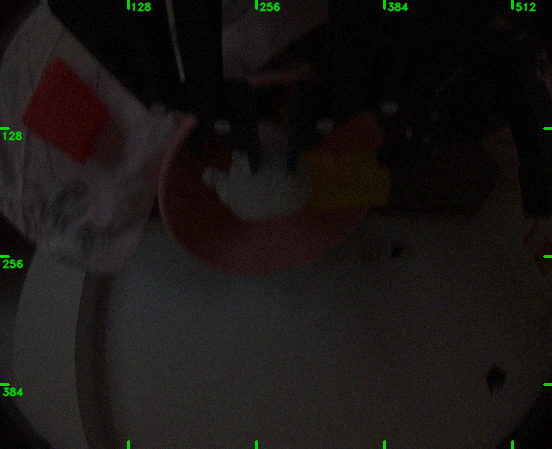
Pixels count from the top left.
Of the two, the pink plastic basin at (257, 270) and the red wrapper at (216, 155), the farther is the red wrapper.
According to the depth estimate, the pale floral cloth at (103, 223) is 17.2 centimetres from the camera.
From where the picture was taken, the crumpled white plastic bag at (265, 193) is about 13.1 centimetres away.
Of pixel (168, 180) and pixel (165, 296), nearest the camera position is pixel (168, 180).
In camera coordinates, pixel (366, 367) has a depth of 50.5 centimetres.
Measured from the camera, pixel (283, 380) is 45.0 centimetres away.
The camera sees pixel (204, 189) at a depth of 26.3 centimetres.
